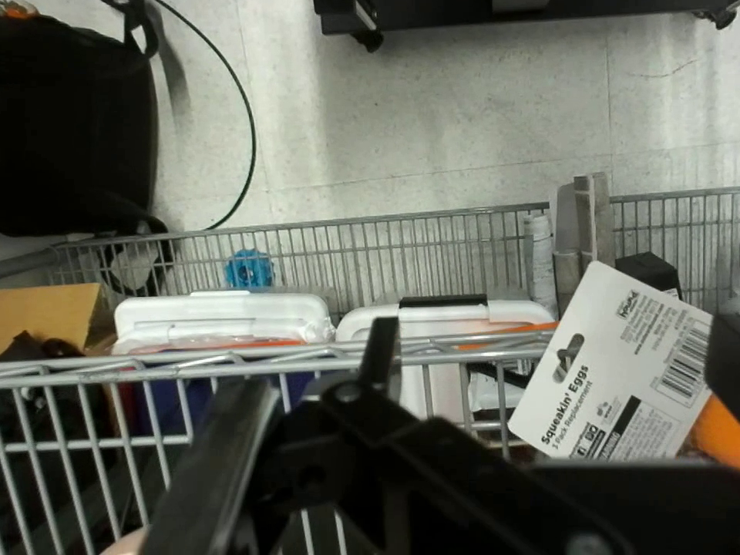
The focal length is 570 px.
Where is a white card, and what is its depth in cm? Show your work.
Position in the image: (610, 371)
Edge pixels: (549, 343), (696, 419)
Apparent size = sqrt((696 - 549)^2 + (419 - 343)^2) = 165 px
Real size: about 7.5 cm
Distance = focal length * real size / apparent size = 570 * 7.5 / 165 = 25.9 cm
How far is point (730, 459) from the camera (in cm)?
25.3
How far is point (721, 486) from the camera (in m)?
0.091
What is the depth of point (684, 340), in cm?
25.9
